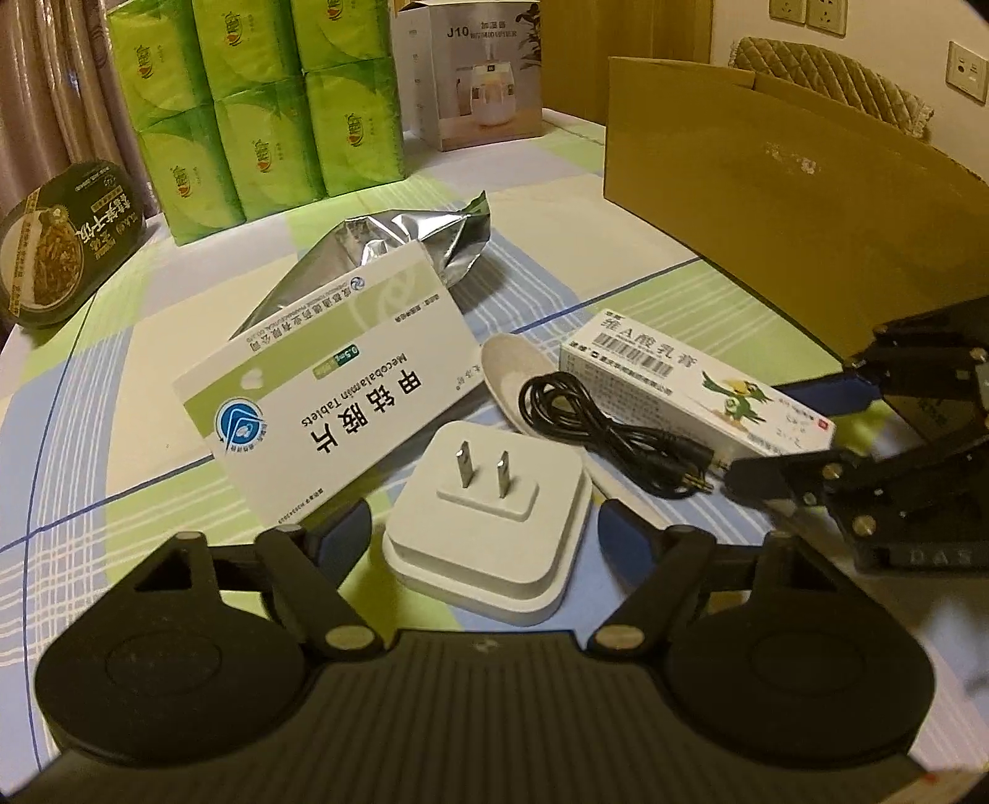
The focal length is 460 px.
What's the minimum gripper opening that fits around the white-green tablet box? Measure in inches.
2.7 inches.

How far do you reckon the white-green tablet box at (334, 396) is from the white plug adapter at (488, 526)? Measure in inches.
3.0 inches.

Which one is deeper in the image, the white plug adapter or the white-green tablet box?
The white-green tablet box.

